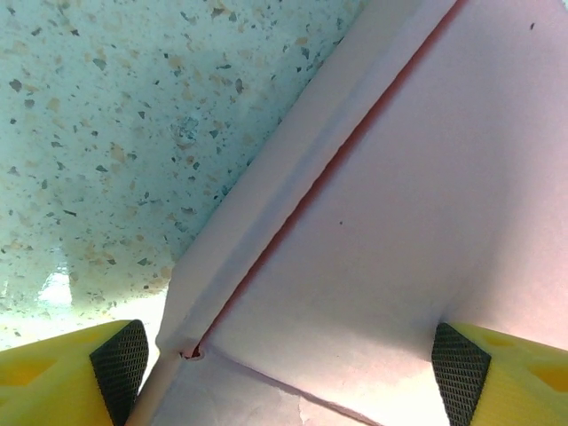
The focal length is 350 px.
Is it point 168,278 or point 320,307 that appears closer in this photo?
point 320,307

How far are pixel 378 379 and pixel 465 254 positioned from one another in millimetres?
40

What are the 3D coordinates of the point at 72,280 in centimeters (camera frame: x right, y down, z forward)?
(-6.2, 2.0, 10.0)

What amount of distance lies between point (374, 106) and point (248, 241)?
39 mm

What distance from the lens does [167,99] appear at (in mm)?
92

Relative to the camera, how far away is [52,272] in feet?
0.320

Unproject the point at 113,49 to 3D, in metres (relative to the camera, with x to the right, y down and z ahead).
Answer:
(-0.043, -0.041, 0.085)

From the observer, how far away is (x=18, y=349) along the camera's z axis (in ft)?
0.234

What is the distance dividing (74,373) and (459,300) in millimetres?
90

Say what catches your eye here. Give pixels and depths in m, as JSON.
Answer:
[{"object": "corner notch", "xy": [191, 356], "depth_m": 0.073}]

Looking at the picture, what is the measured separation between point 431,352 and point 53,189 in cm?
11.1

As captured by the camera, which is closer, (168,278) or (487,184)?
(487,184)

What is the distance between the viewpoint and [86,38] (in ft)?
0.273

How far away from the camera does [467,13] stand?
7.2cm

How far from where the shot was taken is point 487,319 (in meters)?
0.096

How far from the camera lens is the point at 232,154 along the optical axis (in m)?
0.101

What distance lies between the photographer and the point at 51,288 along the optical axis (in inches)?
3.89
